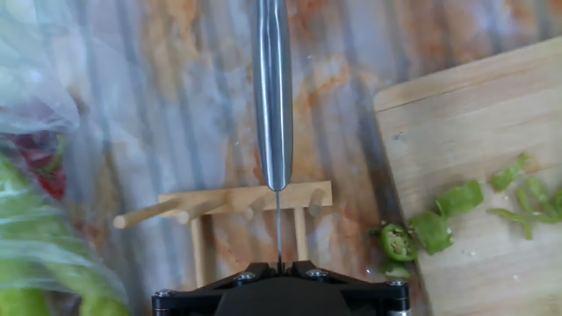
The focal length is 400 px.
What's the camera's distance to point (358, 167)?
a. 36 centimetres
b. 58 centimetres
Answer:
a
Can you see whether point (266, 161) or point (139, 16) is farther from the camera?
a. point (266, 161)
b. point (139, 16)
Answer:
b
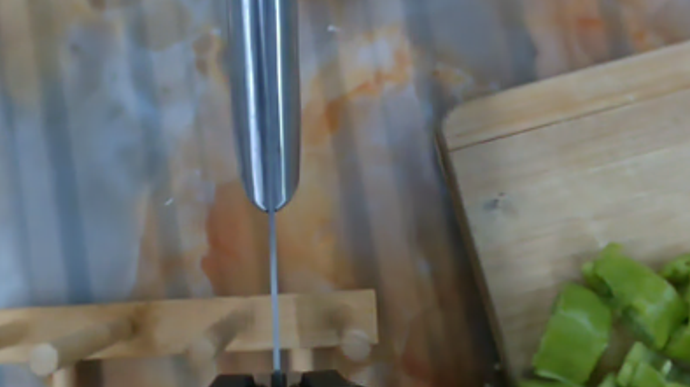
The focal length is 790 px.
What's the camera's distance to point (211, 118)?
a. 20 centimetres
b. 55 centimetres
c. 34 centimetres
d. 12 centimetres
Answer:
c
